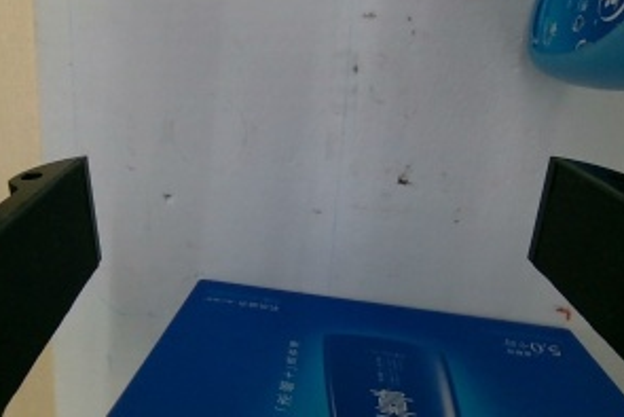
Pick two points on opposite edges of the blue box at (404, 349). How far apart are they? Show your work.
Actual size ≈ 25.2 cm
Edges: (153, 349), (584, 349)
Size in pixels = 584 - 153 = 431 px
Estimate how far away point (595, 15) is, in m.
0.190
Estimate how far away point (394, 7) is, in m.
0.269
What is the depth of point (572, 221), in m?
0.082
